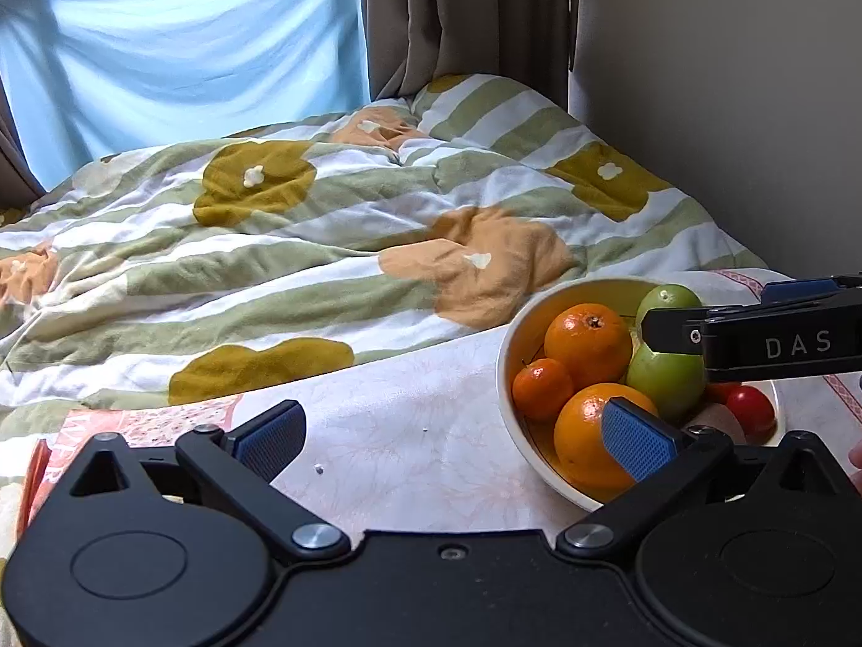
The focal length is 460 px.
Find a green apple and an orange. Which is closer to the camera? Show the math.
Green apple: at (671, 381), depth ~ 25.1 cm
Orange: at (589, 339), depth ~ 27.7 cm
Comparison: 25.1 < 27.7
Answer: green apple
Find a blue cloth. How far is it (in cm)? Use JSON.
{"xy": [224, 38], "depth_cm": 107.0}
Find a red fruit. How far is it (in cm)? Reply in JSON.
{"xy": [750, 406], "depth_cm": 24.3}
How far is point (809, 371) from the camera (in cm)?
10.9
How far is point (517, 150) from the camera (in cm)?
98.2
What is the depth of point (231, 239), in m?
0.719
